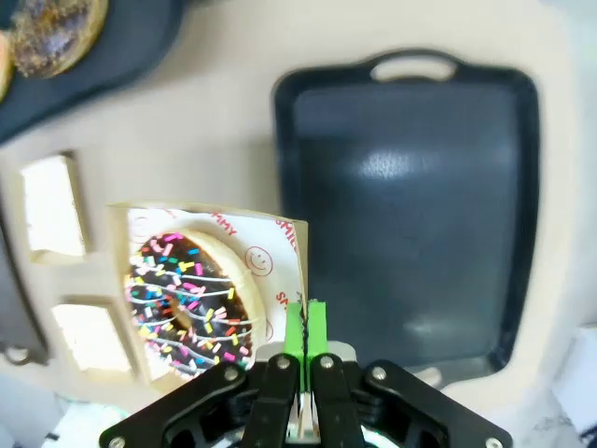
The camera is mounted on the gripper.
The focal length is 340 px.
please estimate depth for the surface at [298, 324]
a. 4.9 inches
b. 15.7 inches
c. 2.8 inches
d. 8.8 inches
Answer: a
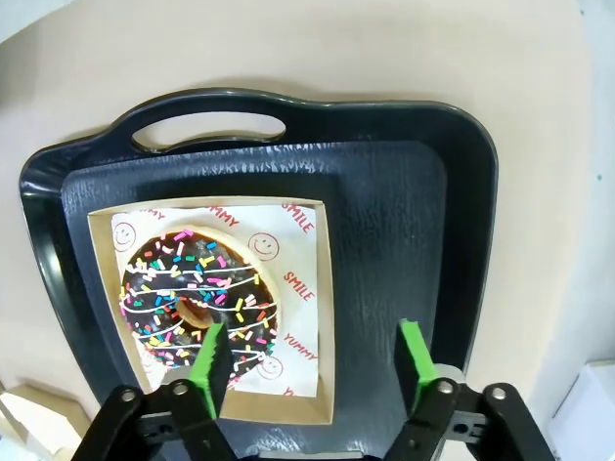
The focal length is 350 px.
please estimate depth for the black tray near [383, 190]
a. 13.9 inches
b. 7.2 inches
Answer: b
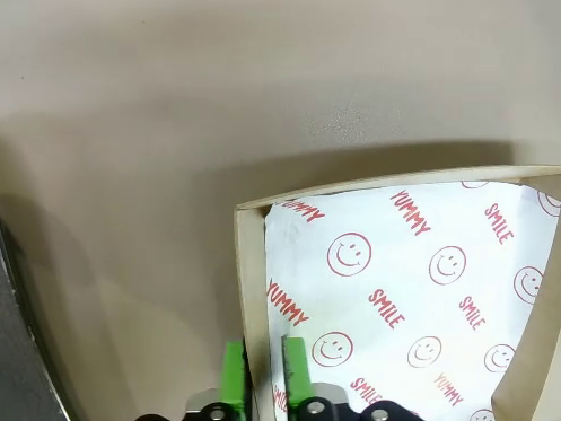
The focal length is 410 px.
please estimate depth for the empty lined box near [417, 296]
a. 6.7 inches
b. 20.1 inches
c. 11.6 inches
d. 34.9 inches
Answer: a
